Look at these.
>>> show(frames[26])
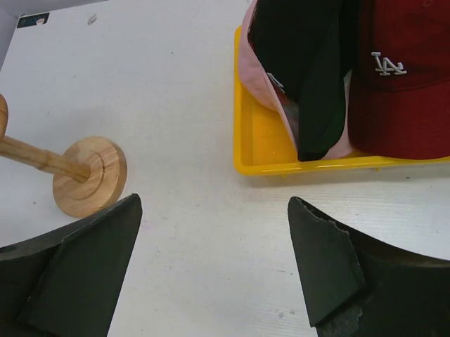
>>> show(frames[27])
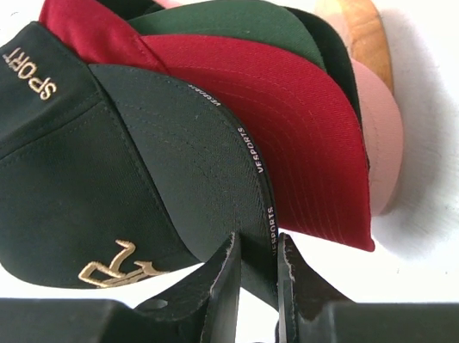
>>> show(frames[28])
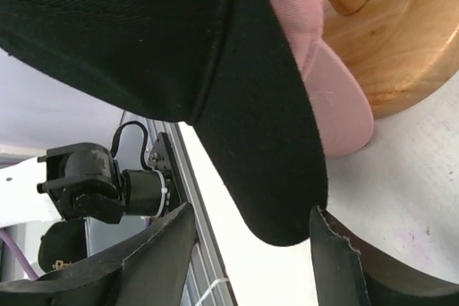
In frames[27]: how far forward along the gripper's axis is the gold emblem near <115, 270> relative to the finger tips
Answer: The along-axis distance from the fingertips to the gold emblem near <115, 270> works out to 1.4 cm.
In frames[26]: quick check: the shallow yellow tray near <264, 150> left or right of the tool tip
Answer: Relative to my fingers, the shallow yellow tray near <264, 150> is on my right.
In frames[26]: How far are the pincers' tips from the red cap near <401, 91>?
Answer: The red cap near <401, 91> sits 27.9 cm from the gripper's fingertips.
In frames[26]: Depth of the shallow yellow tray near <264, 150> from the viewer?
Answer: The camera depth at the shallow yellow tray near <264, 150> is 43.1 cm.
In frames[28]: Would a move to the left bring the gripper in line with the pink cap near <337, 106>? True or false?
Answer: false
